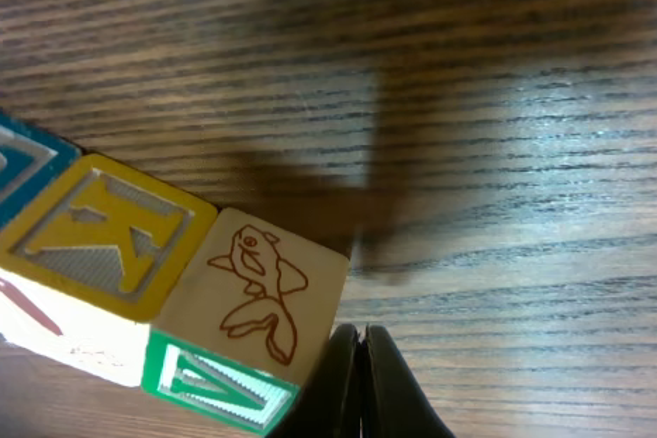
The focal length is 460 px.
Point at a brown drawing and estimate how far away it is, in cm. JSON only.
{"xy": [273, 278], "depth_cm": 8.9}
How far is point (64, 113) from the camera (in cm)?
9.0
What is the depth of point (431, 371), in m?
0.123
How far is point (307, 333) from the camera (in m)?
0.084
